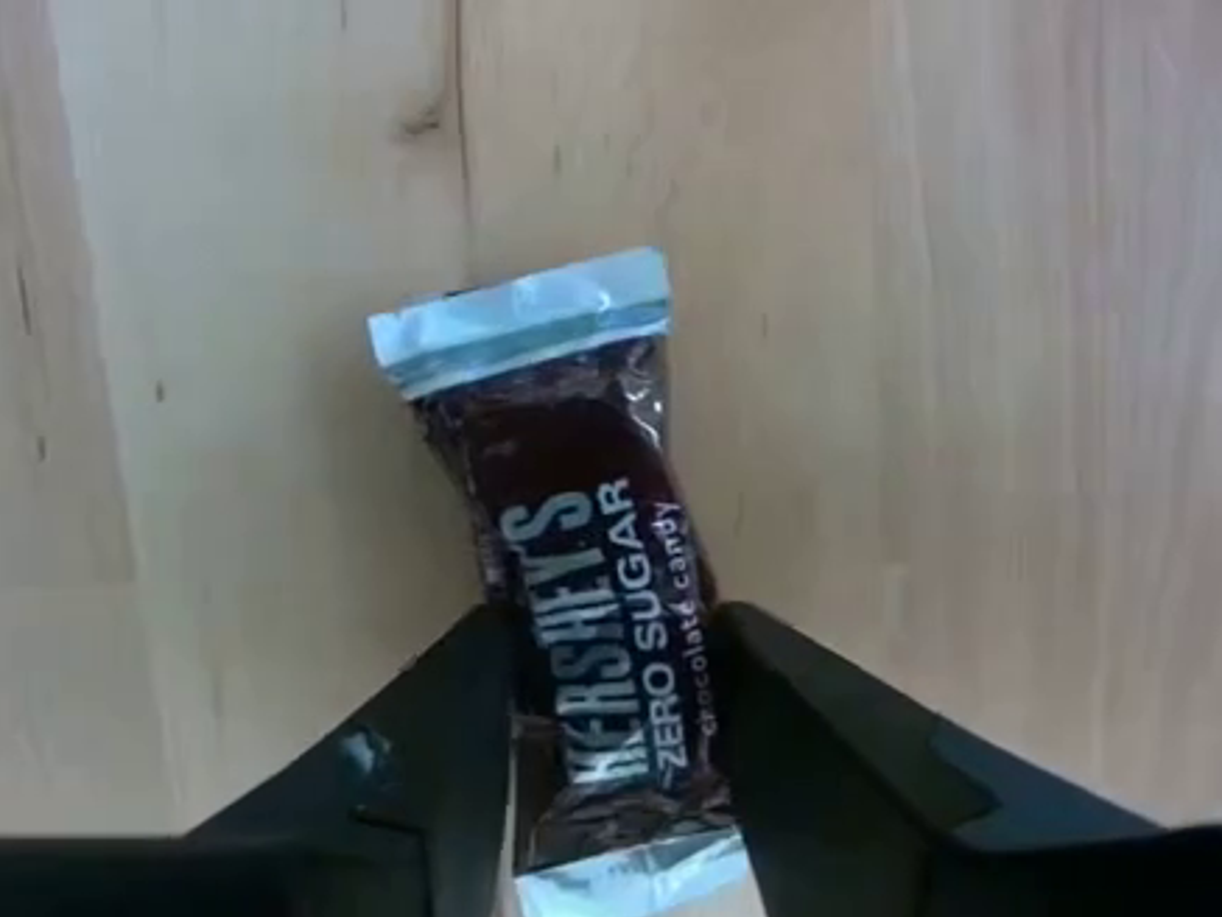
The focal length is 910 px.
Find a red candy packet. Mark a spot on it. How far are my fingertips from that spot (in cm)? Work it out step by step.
Where the fingertips would meet: pixel (636, 656), depth ≈ 10.9 cm
Red candy packet: pixel (524, 362), depth ≈ 9.4 cm
Ahead = object depth − fingertip depth = 9.4 − 10.9 = -1.5 cm
Right of the fingertips ≈ -1.3 cm
Down from the fingertips ≈ -3.3 cm
Total distance = √(ahead² + right² + down²) = √((-1.5)² + (-1.3)² + (-3.3)²) = 3.9 cm
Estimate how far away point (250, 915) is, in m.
0.03
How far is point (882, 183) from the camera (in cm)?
10.2
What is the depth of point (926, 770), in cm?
6.7
